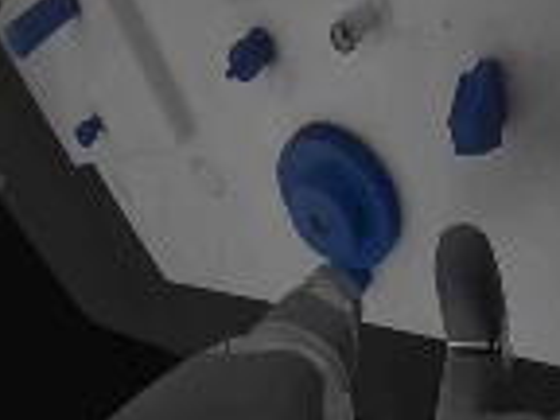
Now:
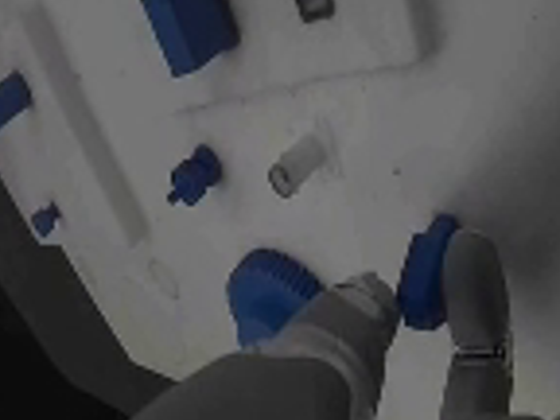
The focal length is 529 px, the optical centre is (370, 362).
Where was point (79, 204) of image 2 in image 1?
[125, 108]
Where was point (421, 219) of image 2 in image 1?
[468, 61]
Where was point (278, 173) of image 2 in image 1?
[339, 29]
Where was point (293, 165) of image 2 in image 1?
[352, 23]
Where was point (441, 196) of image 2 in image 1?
[485, 41]
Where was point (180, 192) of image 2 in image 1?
[237, 69]
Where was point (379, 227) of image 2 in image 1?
[427, 79]
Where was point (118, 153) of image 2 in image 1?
[166, 51]
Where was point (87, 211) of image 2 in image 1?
[133, 115]
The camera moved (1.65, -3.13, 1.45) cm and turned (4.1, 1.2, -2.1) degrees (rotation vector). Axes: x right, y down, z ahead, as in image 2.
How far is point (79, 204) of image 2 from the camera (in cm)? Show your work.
In image 1: (125, 108)
Lens distortion: too large to triangulate
Estimated depth: about 24.5 cm
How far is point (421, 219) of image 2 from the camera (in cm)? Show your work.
In image 1: (468, 61)
Lens distortion: too large to triangulate
Estimated depth: about 15.3 cm
